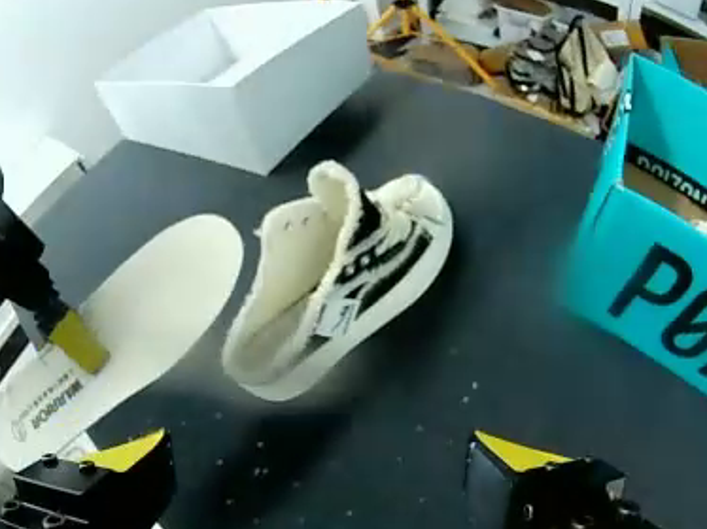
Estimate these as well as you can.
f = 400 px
Prompt: Taking error as where the robot ended minus where it should be, in image x increasing rightward: if it should be at the shoe but ended at the teal shoebox, is the error positive or negative? Return JSON.
Response: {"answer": "positive"}

Prompt: If you nudge a selection box from the teal shoebox to the shoe on this image using arrow keys, do you press left or right? Return JSON.
Response: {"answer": "left"}

